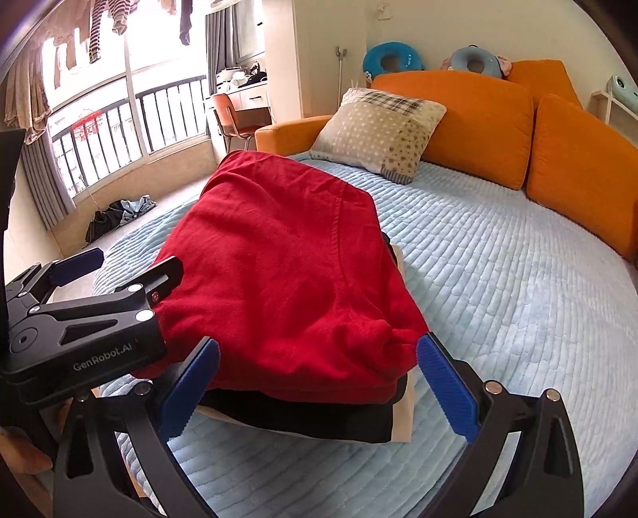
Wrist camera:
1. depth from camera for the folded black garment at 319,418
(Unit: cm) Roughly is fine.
17 cm
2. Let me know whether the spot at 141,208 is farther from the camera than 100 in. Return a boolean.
false
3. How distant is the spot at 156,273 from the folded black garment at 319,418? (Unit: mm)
157 mm
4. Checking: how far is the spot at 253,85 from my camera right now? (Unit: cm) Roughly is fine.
124 cm
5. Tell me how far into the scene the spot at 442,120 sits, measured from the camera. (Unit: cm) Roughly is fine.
69 cm
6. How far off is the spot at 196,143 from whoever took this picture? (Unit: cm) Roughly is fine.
200 cm
